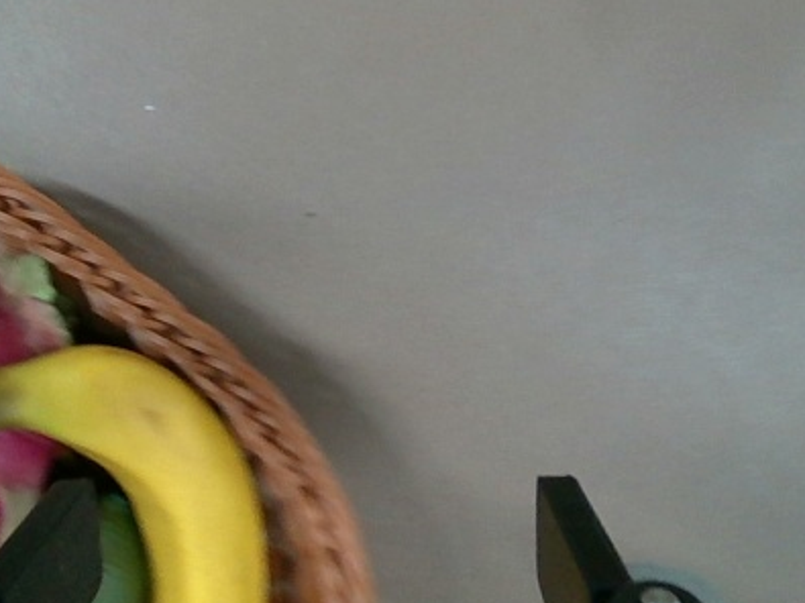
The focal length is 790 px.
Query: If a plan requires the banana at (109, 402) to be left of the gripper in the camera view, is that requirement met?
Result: yes
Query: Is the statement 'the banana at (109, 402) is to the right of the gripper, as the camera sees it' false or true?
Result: false
